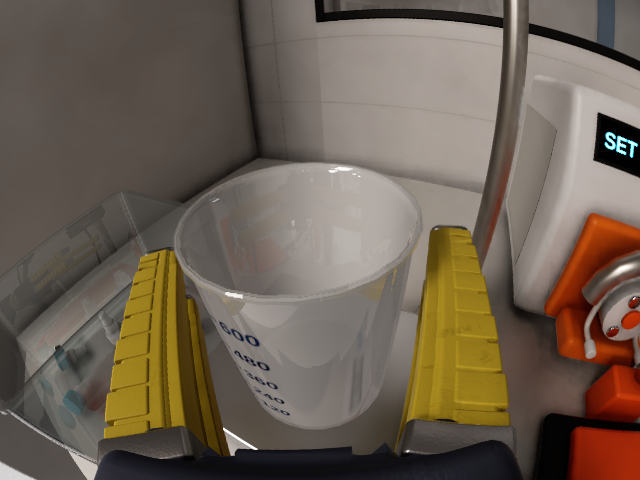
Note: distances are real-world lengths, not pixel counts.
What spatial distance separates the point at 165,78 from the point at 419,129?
0.557 meters

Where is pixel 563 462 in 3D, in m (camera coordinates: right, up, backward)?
(0.215, -0.197, -0.139)

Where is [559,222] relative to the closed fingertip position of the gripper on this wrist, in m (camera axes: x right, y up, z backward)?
(0.245, 0.034, -0.077)

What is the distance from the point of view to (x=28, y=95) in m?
0.253

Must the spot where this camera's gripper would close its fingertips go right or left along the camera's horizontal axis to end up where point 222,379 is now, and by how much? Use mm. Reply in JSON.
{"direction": "left", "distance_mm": 59}

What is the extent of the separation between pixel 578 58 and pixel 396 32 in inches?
15.00

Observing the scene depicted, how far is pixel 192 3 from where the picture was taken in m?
0.461

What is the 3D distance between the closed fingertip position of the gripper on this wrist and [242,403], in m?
0.099

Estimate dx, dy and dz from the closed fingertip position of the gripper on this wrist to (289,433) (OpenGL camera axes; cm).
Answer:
(-1.0, -9.8, -0.1)

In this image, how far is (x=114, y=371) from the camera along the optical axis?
0.211 ft

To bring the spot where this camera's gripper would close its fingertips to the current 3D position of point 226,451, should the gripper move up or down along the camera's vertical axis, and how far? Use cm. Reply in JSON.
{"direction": "down", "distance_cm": 5.5}

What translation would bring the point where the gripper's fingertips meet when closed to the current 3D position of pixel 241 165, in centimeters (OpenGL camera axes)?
(-21.2, 22.5, -63.7)

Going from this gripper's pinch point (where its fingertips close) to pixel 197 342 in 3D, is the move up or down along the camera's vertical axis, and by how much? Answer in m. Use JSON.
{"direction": "down", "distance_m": 0.029}

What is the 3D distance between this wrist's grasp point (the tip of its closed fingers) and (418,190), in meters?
0.504

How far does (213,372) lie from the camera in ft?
0.598

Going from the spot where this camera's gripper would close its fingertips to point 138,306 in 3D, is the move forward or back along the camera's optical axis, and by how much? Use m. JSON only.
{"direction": "back", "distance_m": 0.055}

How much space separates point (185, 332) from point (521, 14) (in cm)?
24.8

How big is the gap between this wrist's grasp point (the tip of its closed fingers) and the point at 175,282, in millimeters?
63

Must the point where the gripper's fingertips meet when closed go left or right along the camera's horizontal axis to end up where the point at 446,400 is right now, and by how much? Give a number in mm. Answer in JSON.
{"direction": "right", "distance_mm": 36}

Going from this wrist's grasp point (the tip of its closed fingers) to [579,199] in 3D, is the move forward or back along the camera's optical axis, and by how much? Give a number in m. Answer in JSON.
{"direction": "forward", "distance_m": 0.054}
